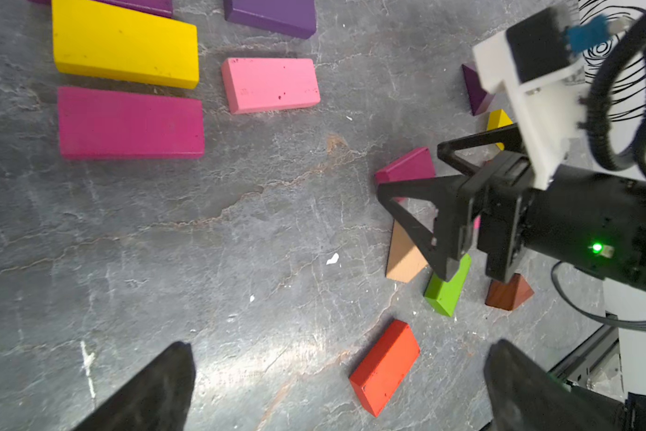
Out of the pink brick at pixel column 271, row 85 and the yellow brick at pixel column 124, row 38, the one further from the camera is the pink brick.
Between the yellow brick at pixel column 124, row 38 and the pink brick at pixel column 271, row 85, the distance is 3 inches.
